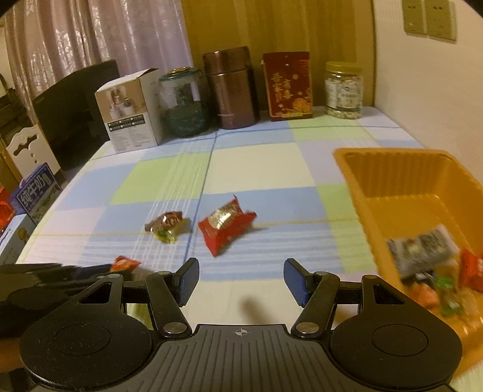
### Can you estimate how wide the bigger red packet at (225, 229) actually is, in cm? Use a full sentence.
The physical width of the bigger red packet at (225, 229) comes out to 4.1 centimetres.

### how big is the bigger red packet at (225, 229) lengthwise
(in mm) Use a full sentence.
The longest visible dimension of the bigger red packet at (225, 229) is 60 millimetres.

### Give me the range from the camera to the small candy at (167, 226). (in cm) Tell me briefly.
The depth of the small candy at (167, 226) is 27.9 centimetres.

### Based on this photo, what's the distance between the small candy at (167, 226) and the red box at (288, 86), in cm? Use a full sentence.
Measured point to point, the small candy at (167, 226) and the red box at (288, 86) are 40.1 centimetres apart.

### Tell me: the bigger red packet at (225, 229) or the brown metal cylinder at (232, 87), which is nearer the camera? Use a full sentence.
For the bigger red packet at (225, 229) versus the brown metal cylinder at (232, 87), closer to the camera is the bigger red packet.

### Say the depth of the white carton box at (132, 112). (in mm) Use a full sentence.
The distance between the lens and the white carton box at (132, 112) is 452 millimetres.

